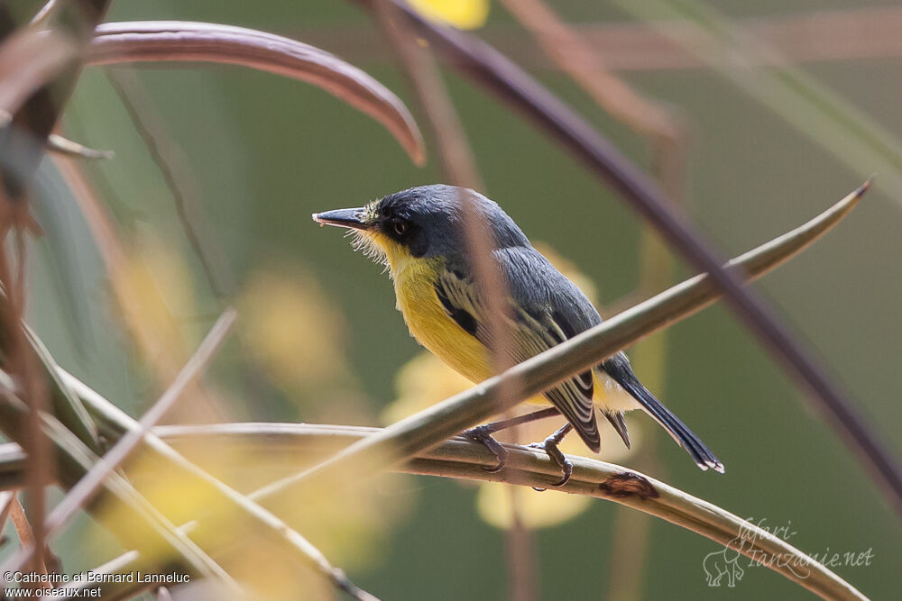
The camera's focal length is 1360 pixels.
Prompt: what's the gap in depth from the surface at (168,340) to the bird at pixel (529,314)
Tell me briefly.
Response: By about 82 millimetres.

Prompt: Depth to the surface at (408,214), please. Tell me briefly.
Response: About 257 millimetres.

Prompt: What's the distance from my viewpoint to the surface at (112,497)? Tell me briefly.
Response: About 133 millimetres.

Prompt: What's the distance from my viewpoint to the surface at (84,195)? Tell me briefly.
Response: About 165 millimetres.

